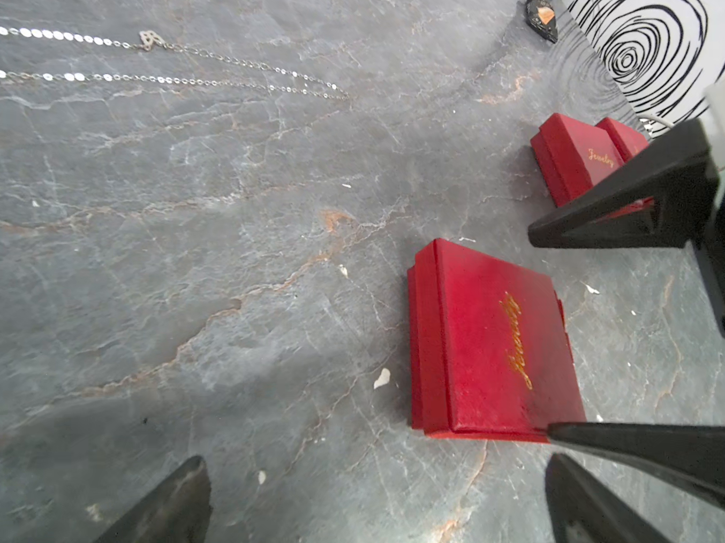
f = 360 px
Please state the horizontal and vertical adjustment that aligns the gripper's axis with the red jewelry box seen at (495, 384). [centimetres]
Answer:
5 to the right, 3 down
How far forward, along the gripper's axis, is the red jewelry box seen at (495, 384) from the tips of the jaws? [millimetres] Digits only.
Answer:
55
